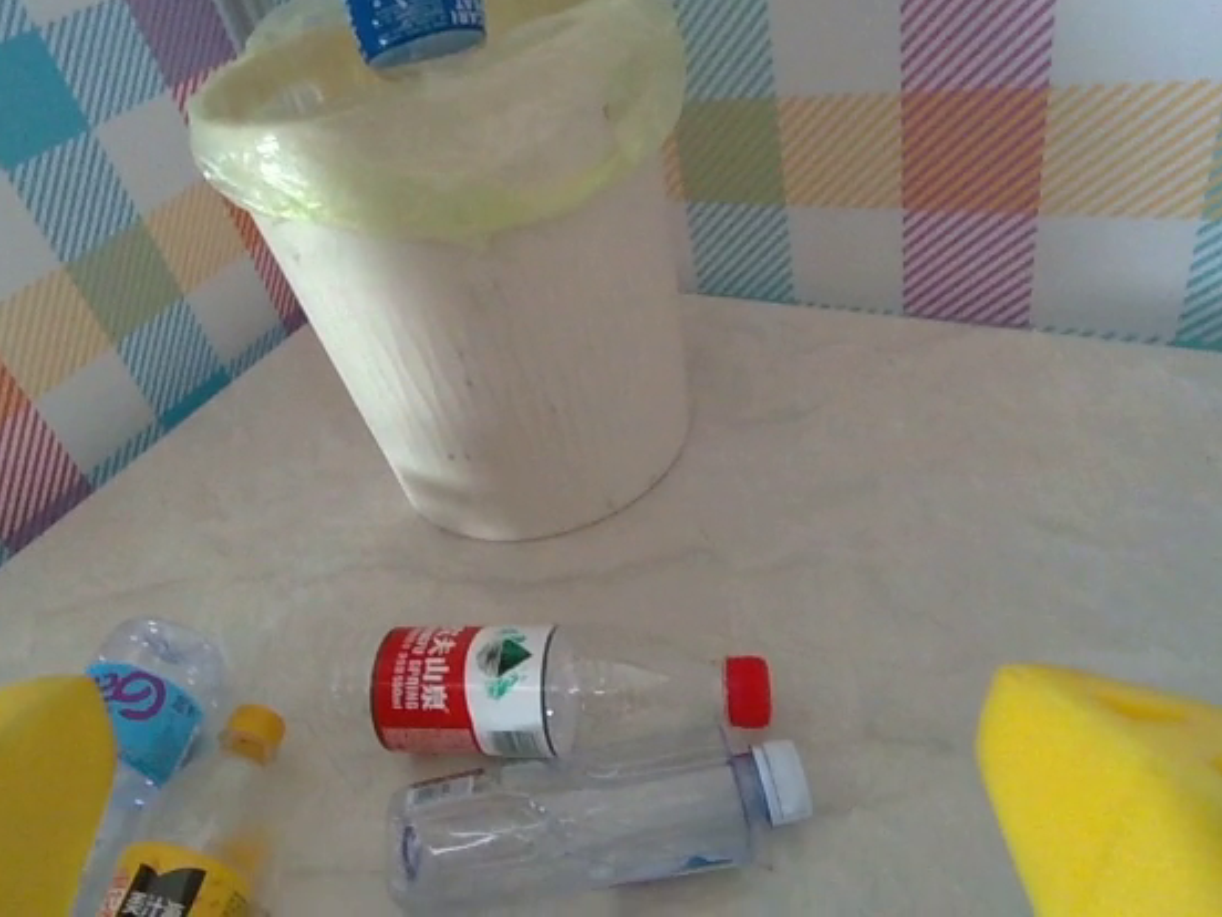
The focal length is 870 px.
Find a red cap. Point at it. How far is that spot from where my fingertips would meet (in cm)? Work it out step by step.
Where the fingertips would meet: at (541, 716), depth ≈ 9.3 cm
Red cap: at (747, 672), depth ≈ 39.9 cm
Forward = object depth - fingertip depth = 39.9 - 9.3 = 30.6 cm
Right of the fingertips ≈ 9.9 cm
Down from the fingertips ≈ 9.5 cm
Straight-line distance = sqrt(forward^2 + right^2 + down^2) = sqrt(30.6^2 + 9.9^2 + 9.5^2) = 33.5 cm
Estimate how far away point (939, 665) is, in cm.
42.7
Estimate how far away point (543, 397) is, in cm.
49.3
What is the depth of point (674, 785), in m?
0.366
